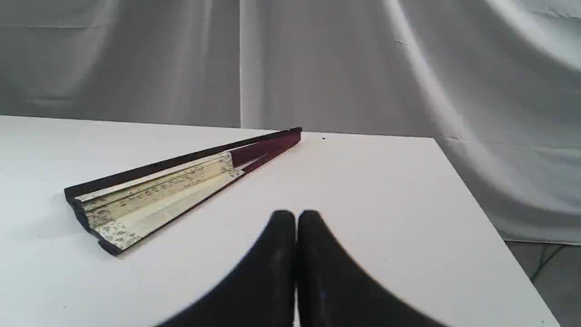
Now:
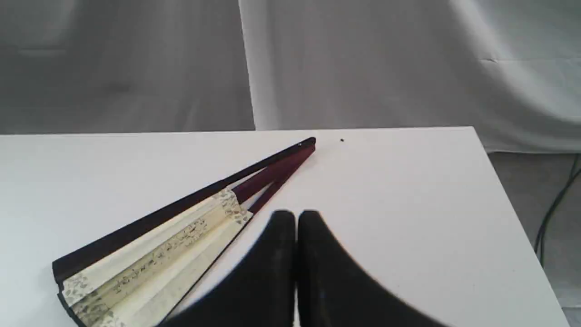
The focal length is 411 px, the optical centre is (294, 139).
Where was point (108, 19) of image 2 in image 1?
[122, 76]
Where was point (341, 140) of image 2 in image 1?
[323, 138]
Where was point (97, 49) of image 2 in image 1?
[105, 102]
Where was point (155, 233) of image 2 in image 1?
[159, 176]
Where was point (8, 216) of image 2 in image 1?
[26, 162]
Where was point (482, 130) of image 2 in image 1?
hidden
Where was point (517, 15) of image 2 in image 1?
[476, 100]
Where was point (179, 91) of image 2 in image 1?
hidden
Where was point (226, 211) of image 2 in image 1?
[221, 168]
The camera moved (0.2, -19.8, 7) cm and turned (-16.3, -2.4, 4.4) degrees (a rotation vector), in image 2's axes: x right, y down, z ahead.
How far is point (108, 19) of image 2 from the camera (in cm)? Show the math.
Same point in image 1: (122, 76)
Lens distortion: small
Corrected for the turn = (122, 76) rotated by (16.3, 2.4, -4.4) degrees = (119, -36)
Parallax in y = -36 − 19 = -55 px
Pixels from centre = -36 − 139 = -175 px
Depth = (focal length × move down − pixels from centre × move ahead) ÷ parallax = (411 × (-19.8) − (-175) × 7) ÷ (-55) = (-8137.8 − (-1225)) ÷ (-55) = -6912.8 ÷ (-55) = 125.7 cm
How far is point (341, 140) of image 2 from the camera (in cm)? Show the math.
Same point in image 1: (323, 138)
Lens distortion: small
Corrected for the turn = (323, 138) rotated by (16.3, 2.4, -4.4) degrees = (337, 15)
Parallax in y = 15 − 140 = -125 px
Pixels from centre = 15 − 139 = -124 px
Depth = (focal length × move down − pixels from centre × move ahead) ÷ parallax = (411 × (-19.8) − (-124) × 7) ÷ (-125) = (-8137.8 − (-868)) ÷ (-125) = -7269.8 ÷ (-125) = 58.2 cm
